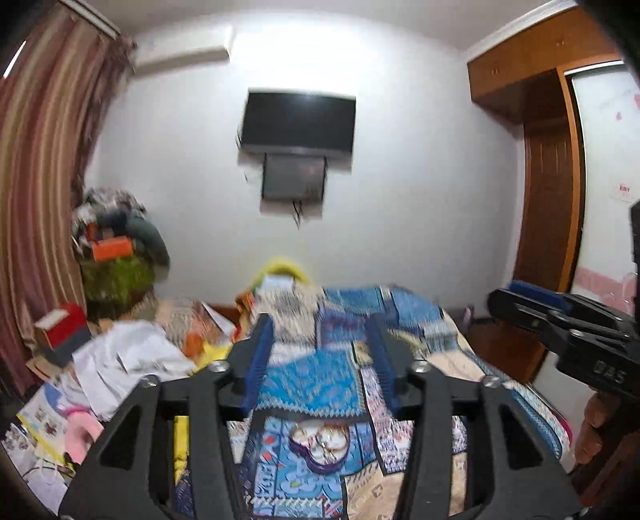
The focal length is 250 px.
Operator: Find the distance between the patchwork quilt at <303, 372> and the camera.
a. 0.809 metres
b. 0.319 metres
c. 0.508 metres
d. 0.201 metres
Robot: c
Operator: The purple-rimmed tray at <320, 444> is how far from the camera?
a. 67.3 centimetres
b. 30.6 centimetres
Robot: b
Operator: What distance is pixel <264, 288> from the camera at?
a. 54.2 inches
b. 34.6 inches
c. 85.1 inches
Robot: b
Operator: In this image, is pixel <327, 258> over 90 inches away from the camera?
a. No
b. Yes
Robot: a
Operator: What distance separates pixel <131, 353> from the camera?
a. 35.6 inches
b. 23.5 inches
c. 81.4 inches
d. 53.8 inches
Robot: b
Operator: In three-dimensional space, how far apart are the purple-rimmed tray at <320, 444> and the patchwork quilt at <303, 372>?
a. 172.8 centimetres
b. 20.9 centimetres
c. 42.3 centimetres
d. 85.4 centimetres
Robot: b
